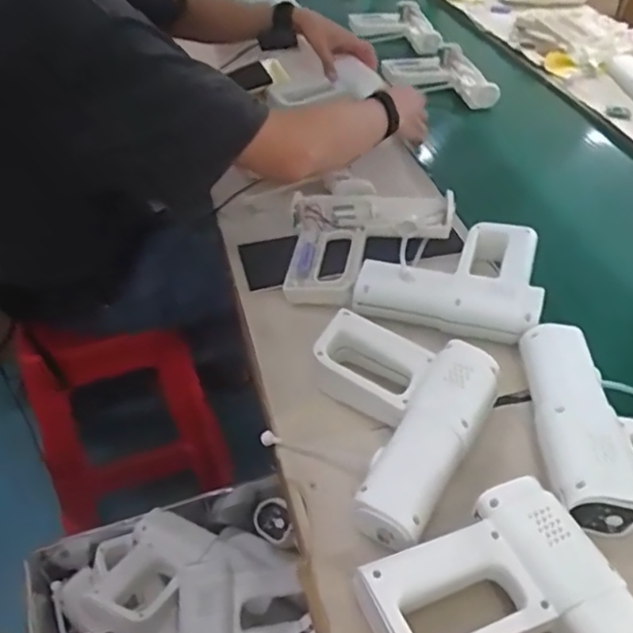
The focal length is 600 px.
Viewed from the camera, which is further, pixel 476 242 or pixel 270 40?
pixel 270 40

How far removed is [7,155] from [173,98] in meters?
0.314

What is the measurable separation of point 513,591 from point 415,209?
1.662ft

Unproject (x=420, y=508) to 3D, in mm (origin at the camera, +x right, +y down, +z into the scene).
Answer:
(87, 160, 503)

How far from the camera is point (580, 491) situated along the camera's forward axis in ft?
1.655

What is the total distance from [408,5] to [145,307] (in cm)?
106.2

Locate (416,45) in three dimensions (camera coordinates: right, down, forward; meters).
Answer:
(0.244, -0.664, 1.475)

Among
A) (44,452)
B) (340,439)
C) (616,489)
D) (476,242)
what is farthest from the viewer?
(44,452)

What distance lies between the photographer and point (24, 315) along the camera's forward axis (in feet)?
3.560

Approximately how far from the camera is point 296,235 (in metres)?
0.824

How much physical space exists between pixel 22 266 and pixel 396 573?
85.2 cm

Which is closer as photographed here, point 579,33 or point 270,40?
point 270,40

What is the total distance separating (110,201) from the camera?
900mm

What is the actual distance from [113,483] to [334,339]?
0.861 meters

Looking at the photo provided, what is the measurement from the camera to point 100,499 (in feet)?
4.286

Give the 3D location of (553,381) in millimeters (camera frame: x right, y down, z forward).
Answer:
(234, 65, 595)

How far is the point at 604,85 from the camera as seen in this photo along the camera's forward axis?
1252 millimetres

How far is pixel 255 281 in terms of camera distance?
0.781 m

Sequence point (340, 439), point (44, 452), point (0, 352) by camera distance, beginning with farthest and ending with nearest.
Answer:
point (44, 452) > point (0, 352) > point (340, 439)

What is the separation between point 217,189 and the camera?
0.804 metres

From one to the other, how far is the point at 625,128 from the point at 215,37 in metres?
0.825

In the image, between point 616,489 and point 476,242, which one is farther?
point 476,242

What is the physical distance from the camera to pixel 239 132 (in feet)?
2.261
